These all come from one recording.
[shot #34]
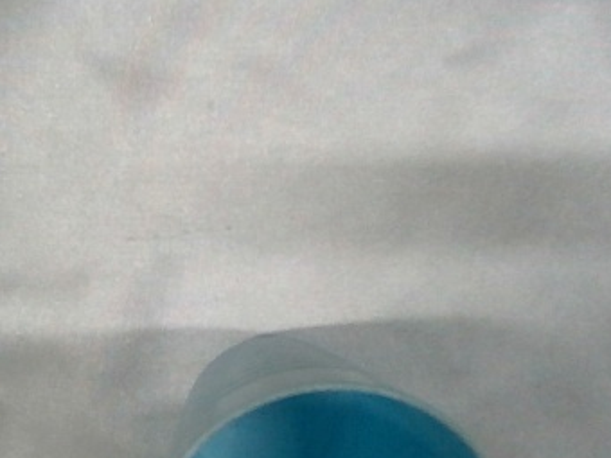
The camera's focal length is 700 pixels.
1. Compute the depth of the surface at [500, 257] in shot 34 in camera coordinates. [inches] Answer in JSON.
{"result_in": 9.4}
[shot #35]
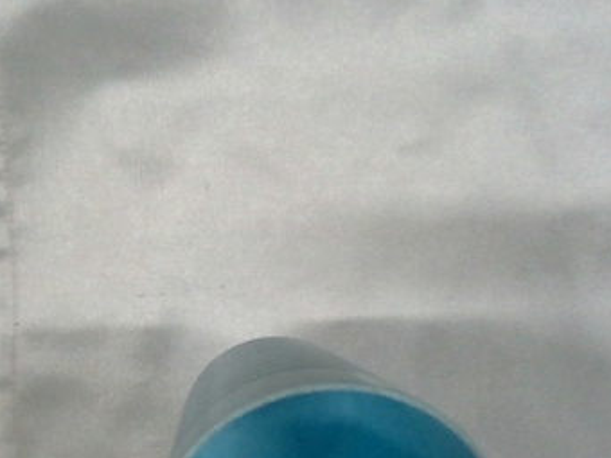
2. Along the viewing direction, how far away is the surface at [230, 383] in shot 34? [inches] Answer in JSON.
{"result_in": 7.5}
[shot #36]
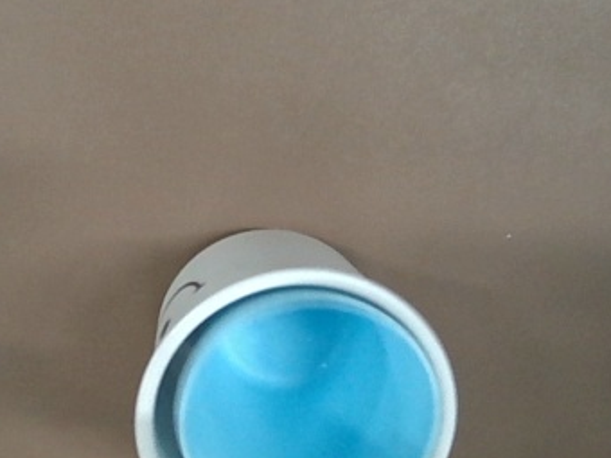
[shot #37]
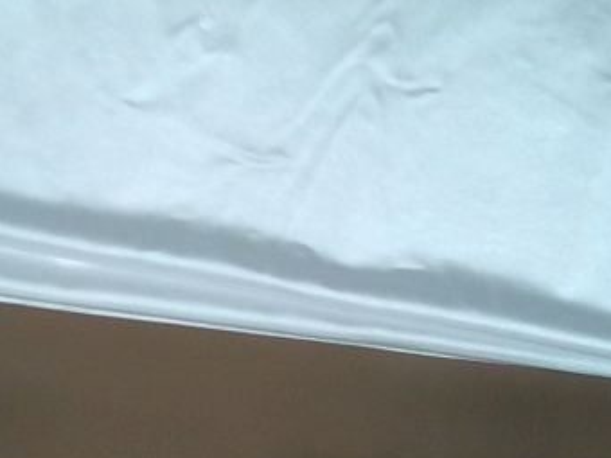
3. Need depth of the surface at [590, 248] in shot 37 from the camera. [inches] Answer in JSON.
{"result_in": 21.1}
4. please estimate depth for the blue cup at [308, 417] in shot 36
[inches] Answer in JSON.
{"result_in": 10.0}
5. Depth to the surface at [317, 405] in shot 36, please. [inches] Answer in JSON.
{"result_in": 10.3}
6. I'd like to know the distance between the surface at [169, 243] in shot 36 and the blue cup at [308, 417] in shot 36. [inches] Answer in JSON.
{"result_in": 3.3}
